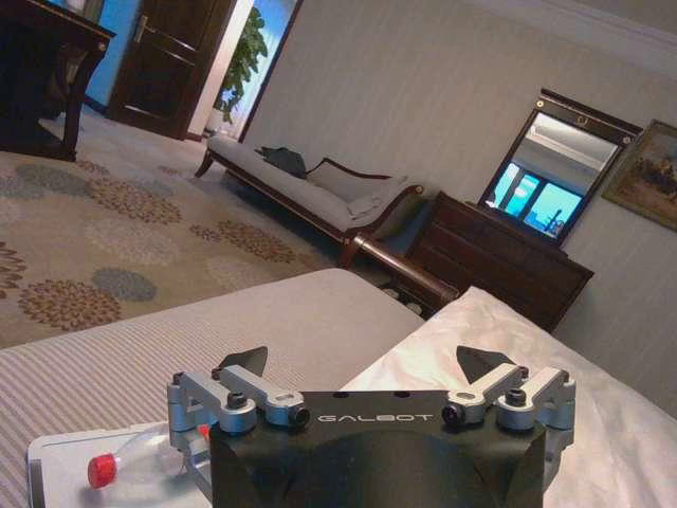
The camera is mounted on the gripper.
Using depth, how far is the red-capped bottle seen at (101, 468) from the spot at pixel (50, 98)?
about 10.2 ft
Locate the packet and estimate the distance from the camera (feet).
can't see any packet
Estimate how far from the lens the spot at pixel (637, 68) is.
about 9.4 ft
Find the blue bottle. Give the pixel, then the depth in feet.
not in this picture
how far the spot at pixel (387, 168) from the spot at pixel (75, 431)
about 10.8 ft
